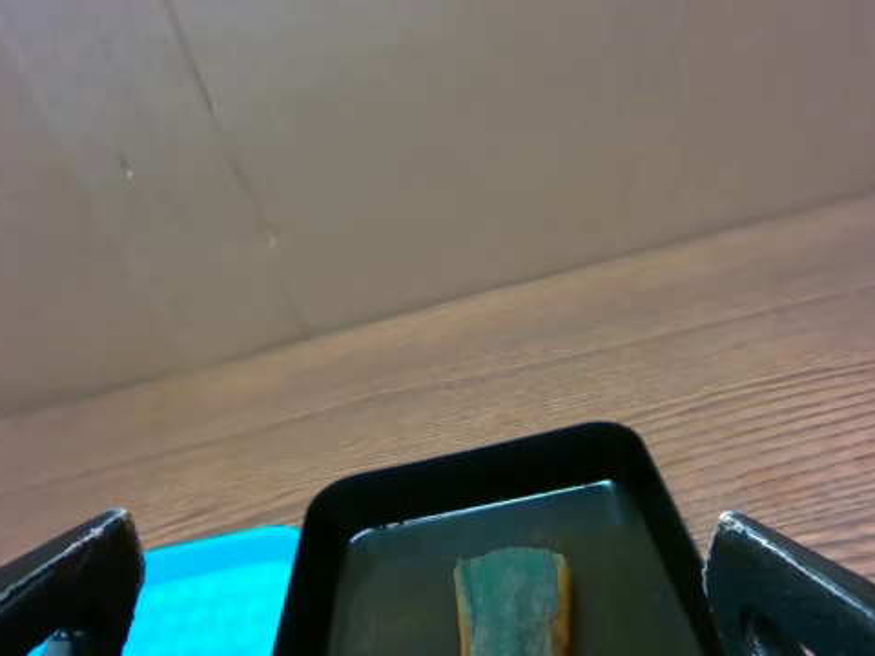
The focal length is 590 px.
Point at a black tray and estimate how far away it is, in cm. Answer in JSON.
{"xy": [558, 491], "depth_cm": 33.9}
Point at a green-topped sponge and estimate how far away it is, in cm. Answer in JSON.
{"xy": [513, 584], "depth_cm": 15.1}
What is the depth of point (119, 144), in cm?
56.3
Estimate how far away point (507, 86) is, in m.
0.546
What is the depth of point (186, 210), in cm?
59.6
